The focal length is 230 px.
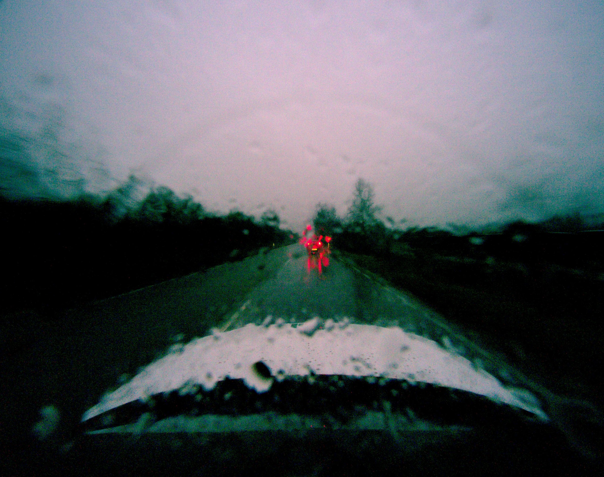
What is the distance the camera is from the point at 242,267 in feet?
41.0

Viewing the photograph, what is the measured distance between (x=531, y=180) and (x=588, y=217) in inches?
62.2

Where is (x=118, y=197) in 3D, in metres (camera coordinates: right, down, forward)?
(-12.76, -2.68, 15.38)

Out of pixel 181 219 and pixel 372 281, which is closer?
pixel 372 281

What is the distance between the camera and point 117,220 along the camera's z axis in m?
12.6

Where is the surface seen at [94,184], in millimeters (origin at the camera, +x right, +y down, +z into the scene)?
(-10514, -2575, 11215)

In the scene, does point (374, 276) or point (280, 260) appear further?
point (280, 260)

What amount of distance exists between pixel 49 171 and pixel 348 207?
29.5m

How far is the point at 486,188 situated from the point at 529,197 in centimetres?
116

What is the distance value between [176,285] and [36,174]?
7881mm

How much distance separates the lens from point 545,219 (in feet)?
22.8

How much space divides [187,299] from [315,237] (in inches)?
693

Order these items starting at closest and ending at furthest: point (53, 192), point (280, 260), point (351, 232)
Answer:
point (53, 192), point (280, 260), point (351, 232)

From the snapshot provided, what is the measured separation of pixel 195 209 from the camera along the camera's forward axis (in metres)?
21.9

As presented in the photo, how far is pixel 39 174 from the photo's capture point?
940cm

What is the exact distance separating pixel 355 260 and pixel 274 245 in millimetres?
24240

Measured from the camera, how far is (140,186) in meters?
17.7

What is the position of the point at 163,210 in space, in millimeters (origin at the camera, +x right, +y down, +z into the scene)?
(-12804, -2393, 20304)

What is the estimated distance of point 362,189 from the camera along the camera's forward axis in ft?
103

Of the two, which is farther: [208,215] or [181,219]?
[208,215]

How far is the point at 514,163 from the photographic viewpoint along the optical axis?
6.93 metres

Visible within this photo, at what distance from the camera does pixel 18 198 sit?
9.08 m

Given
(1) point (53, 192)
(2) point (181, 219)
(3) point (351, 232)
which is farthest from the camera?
(3) point (351, 232)
